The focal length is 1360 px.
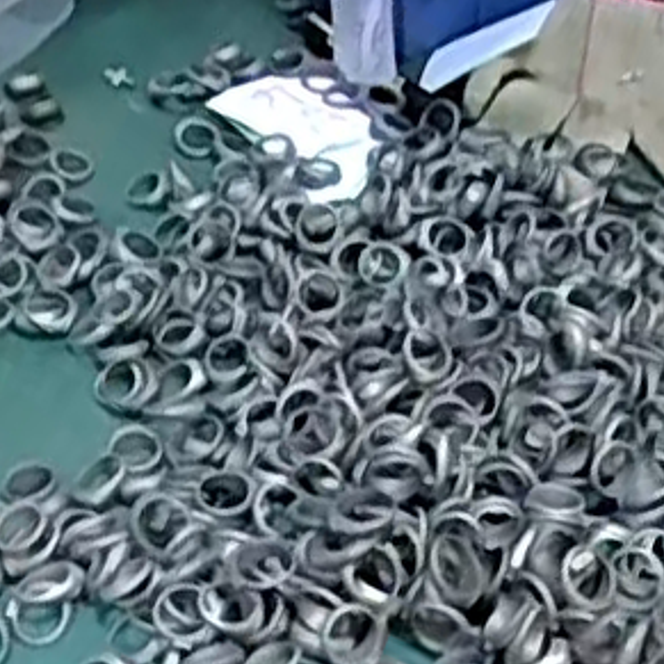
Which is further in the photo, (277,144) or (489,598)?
(277,144)

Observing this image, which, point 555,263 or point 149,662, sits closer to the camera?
point 149,662

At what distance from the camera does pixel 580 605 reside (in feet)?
1.438

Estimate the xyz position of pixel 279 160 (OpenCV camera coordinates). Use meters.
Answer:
(-0.026, -0.085, 0.680)

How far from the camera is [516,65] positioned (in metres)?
0.709

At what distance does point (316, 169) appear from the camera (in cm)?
67.6

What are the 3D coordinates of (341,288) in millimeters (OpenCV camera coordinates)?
(4, -19, 595)

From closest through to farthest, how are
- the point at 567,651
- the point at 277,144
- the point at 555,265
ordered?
1. the point at 567,651
2. the point at 555,265
3. the point at 277,144

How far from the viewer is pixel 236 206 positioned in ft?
2.127

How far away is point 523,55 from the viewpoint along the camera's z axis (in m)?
0.710

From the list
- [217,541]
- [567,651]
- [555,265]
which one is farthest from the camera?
[555,265]

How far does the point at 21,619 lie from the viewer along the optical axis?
47.8cm

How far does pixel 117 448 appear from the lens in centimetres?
53.8

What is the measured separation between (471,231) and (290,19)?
0.249 metres

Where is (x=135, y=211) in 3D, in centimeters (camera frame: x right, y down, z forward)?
(-9.6, -5.9, 67.2)

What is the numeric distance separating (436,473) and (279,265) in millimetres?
163

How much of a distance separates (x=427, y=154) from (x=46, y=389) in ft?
0.731

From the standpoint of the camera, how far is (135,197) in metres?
0.681

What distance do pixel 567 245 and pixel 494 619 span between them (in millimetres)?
210

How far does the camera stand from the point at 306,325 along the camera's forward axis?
0.567 metres

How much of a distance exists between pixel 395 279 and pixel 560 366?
99mm

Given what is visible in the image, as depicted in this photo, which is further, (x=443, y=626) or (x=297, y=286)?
(x=297, y=286)

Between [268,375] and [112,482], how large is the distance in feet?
0.251
